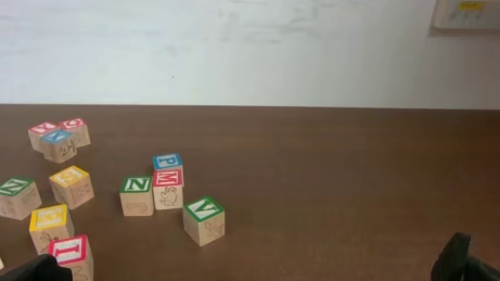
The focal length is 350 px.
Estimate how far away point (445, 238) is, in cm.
35.0
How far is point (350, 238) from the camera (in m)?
0.346
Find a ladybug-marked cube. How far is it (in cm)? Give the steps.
Location: (15, 196)
Opposite edges: (8, 179), (25, 217)
Apparent size = sqrt((25 - 8)^2 + (217 - 179)^2) = 42 px
Physical size: about 4.3 cm
Depth = focal length * physical size / apparent size = 350 * 4.3 / 42 = 35.8 cm
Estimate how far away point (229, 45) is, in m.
0.578
